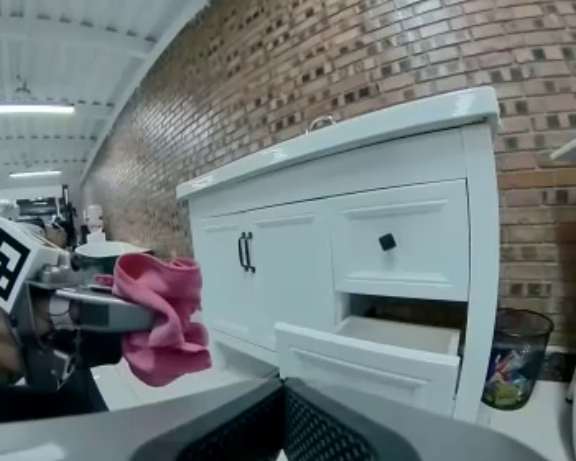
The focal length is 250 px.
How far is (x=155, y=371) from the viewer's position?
0.182 m

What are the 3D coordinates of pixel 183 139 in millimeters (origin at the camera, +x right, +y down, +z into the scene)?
(-841, -757, 1906)

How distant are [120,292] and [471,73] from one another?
1.107 meters

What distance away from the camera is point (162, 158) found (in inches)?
86.13

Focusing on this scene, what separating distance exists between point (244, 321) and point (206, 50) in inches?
76.89

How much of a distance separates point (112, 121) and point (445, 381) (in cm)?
487.2

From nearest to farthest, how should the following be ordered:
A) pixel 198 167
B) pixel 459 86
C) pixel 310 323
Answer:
pixel 310 323, pixel 459 86, pixel 198 167

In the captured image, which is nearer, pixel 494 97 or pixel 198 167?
pixel 494 97

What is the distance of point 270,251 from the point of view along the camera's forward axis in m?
0.701

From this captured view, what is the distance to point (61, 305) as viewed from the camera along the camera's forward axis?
0.540ft

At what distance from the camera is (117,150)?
3.254m

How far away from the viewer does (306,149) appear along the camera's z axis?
55.3 cm

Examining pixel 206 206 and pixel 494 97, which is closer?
pixel 494 97

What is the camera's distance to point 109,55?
2367 millimetres

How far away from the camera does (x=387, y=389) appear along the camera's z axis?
0.286 metres

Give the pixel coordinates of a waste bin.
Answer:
[517,353]

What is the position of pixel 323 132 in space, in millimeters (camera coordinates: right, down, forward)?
(76, -212, 523)

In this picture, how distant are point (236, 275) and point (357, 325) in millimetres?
436
